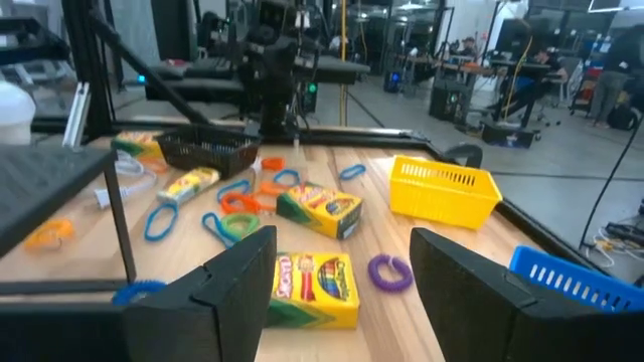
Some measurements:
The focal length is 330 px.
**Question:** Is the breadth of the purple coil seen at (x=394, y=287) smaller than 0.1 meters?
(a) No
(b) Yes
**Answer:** b

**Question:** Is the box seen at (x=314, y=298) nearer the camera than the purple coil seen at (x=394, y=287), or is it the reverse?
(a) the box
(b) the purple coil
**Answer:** a

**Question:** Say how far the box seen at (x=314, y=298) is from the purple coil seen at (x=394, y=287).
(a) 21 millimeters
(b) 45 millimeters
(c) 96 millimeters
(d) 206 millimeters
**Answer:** c

